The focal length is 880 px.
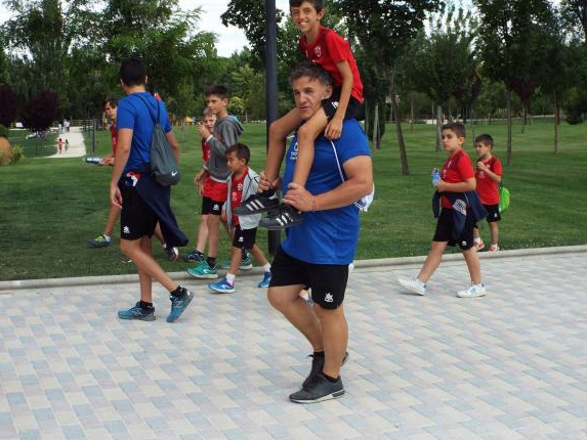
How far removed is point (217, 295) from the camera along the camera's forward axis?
7876 millimetres

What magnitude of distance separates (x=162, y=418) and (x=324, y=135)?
1.79 metres

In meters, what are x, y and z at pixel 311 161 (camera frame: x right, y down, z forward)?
(0.10, -0.33, 4.87)

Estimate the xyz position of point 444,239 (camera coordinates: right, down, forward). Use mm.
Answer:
(1359, 180, 7915)

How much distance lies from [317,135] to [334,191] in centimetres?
36

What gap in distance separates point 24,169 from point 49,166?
1563mm

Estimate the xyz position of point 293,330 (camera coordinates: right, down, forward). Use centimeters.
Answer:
(0, 84, 668)

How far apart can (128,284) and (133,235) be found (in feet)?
5.25

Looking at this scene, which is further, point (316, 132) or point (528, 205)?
point (528, 205)

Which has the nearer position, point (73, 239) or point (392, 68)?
point (73, 239)

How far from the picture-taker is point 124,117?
6.52 m

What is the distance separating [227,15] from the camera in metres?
28.9

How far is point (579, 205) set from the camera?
1570cm

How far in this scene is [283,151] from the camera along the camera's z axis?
533cm

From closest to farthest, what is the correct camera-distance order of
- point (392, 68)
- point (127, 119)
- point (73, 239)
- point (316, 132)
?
point (316, 132)
point (127, 119)
point (73, 239)
point (392, 68)

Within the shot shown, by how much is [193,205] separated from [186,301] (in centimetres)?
797

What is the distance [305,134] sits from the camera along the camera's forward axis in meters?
4.83

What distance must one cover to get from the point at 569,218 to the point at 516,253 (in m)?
4.24

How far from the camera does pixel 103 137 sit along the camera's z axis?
6264 centimetres

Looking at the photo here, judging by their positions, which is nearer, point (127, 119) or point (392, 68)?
point (127, 119)

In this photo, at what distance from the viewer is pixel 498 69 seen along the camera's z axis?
25993 mm

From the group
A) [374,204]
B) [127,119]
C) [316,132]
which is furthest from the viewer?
[374,204]

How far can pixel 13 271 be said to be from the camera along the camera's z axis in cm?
867
